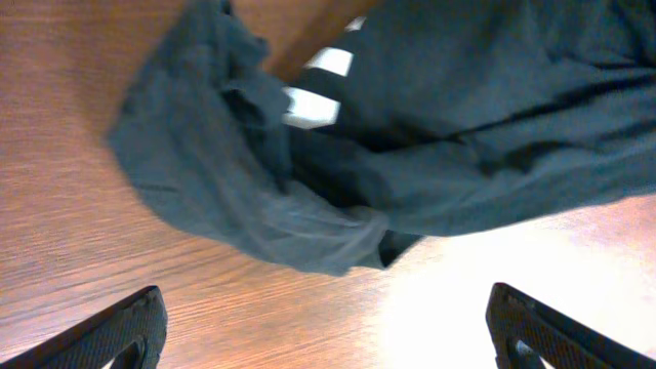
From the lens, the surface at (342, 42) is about 19.9 cm away.
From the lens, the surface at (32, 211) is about 18.8 cm away.
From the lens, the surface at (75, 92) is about 18.7 cm away.
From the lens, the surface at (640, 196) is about 30.1 cm away.
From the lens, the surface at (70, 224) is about 19.3 cm away.
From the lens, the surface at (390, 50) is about 20.1 cm away.
